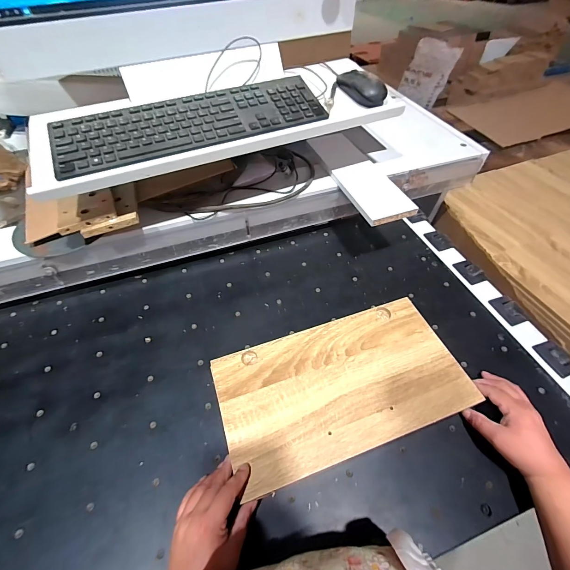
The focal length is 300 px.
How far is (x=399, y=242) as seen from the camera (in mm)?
684

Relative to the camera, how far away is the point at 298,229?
2.310ft

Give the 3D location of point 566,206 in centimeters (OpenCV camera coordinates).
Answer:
(94.3, -26.3, 100.5)

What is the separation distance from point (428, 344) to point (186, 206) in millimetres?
508

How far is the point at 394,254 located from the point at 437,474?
41.4 cm

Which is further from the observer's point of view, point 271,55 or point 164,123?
point 271,55

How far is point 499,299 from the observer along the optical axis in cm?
57.3

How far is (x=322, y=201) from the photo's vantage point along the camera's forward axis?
25.34 inches

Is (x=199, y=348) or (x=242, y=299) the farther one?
(x=242, y=299)

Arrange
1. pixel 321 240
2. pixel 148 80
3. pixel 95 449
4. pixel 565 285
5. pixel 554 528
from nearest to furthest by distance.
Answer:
pixel 554 528
pixel 95 449
pixel 148 80
pixel 321 240
pixel 565 285

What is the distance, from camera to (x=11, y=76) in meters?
0.490

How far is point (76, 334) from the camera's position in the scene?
1.828 ft

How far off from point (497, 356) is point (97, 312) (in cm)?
73.2

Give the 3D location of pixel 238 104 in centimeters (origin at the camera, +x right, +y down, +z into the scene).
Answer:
(-7.9, -31.1, 51.4)

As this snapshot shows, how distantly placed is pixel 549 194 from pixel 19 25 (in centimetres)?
147.2

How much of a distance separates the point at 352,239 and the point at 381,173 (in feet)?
0.493

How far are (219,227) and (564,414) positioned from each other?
25.43 inches

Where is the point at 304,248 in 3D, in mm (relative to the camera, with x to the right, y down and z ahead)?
(44, -82, 676)

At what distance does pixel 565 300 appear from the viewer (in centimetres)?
77.9

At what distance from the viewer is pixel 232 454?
1.307ft

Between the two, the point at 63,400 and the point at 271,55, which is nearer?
the point at 63,400

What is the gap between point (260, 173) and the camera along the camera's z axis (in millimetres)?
659

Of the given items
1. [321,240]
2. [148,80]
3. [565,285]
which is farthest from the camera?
[565,285]
